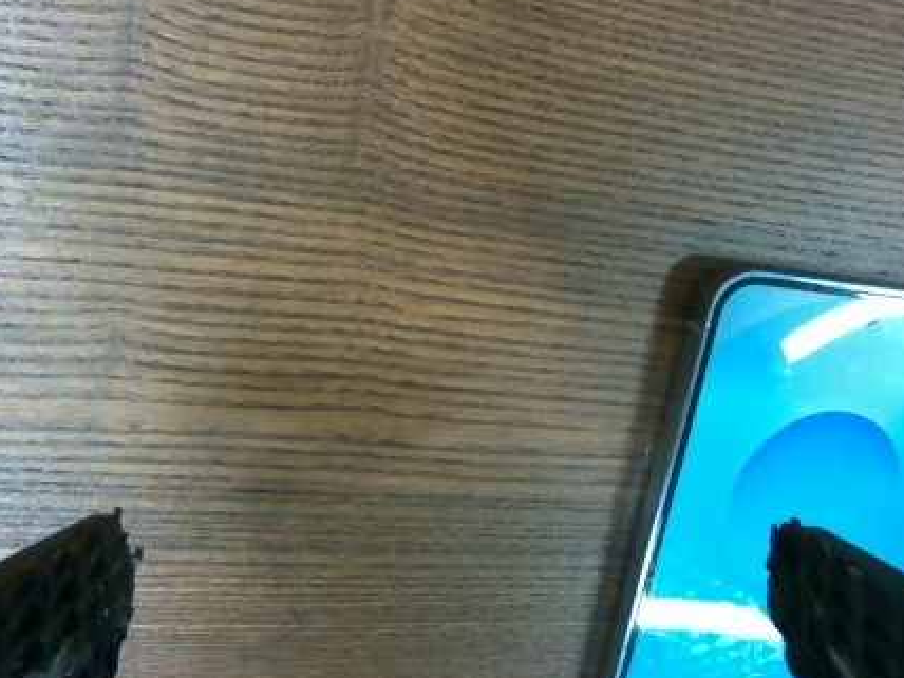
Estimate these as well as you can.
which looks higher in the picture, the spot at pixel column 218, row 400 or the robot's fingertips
the spot at pixel column 218, row 400

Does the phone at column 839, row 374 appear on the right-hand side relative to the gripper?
yes

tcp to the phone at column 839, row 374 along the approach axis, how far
around 1.9 in

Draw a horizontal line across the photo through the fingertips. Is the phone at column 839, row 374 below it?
no

